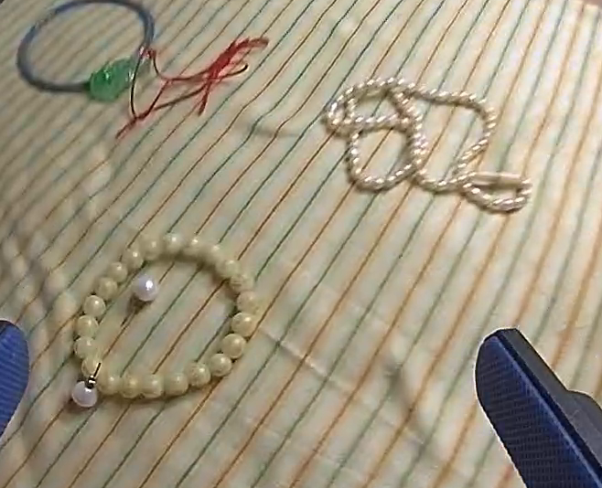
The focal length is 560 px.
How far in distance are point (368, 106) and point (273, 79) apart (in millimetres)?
43

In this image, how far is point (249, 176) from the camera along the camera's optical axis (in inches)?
8.22

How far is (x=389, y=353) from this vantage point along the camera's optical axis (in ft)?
0.575

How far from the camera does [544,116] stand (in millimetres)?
217

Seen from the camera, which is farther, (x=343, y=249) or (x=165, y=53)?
(x=165, y=53)

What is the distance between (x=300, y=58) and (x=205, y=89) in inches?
1.75

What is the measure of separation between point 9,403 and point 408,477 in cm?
11.3

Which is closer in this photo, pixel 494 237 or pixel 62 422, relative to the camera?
pixel 62 422

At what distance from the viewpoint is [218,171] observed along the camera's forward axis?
0.211m

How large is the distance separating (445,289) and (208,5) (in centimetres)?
17.7

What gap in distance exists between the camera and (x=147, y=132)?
0.726ft

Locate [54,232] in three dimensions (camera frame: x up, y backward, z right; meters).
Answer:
(0.003, -0.200, -0.093)

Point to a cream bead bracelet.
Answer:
(169, 325)

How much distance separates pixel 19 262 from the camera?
19.5 cm

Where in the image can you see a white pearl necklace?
(416, 143)

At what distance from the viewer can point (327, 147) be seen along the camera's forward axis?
21.4 cm

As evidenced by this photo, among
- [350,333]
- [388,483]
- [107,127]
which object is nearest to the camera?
[388,483]

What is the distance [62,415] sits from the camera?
16.8 cm

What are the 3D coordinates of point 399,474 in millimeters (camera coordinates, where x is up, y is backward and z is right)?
(-69, -157, 30)
